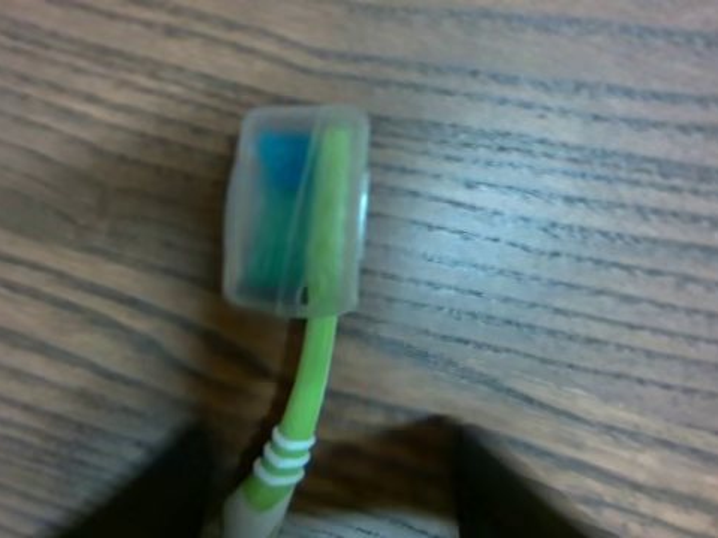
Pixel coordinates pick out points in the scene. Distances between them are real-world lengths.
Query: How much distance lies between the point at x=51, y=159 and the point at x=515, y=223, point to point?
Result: 92 millimeters
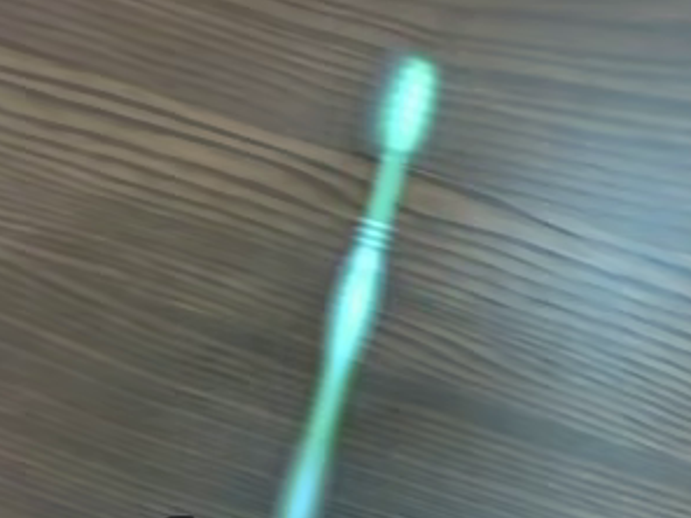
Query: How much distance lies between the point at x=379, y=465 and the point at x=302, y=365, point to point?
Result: 46 millimeters
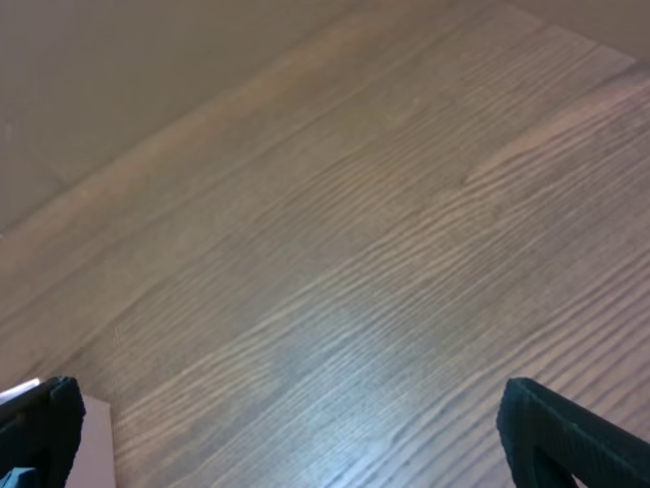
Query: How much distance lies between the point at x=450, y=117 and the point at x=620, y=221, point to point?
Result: 215 millimeters
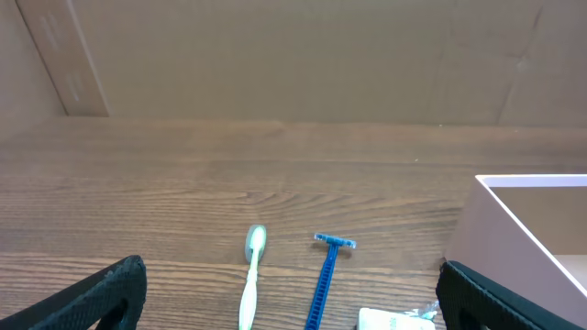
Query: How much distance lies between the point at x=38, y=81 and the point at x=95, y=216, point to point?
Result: 413 millimeters
